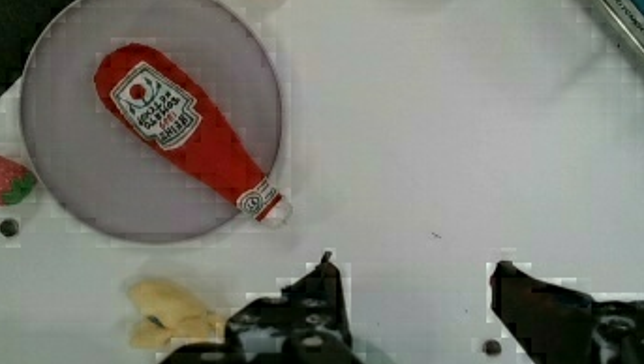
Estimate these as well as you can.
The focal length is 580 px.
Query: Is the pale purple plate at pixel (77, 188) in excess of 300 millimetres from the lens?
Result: yes
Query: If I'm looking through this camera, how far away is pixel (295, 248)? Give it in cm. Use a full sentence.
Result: In this image, the depth of pixel (295, 248) is roughly 56.4 centimetres.
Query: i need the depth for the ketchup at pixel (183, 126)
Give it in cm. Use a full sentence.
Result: Seen from the camera, the ketchup at pixel (183, 126) lies at a depth of 51.7 centimetres.
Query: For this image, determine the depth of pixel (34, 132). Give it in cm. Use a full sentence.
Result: Along the camera's viewing axis, pixel (34, 132) is 52.0 centimetres out.
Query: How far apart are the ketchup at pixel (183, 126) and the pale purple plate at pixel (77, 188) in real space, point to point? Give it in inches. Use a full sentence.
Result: The ketchup at pixel (183, 126) and the pale purple plate at pixel (77, 188) are 4.6 inches apart.
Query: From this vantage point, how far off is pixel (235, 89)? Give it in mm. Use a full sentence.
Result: Along the camera's viewing axis, pixel (235, 89) is 552 millimetres out.
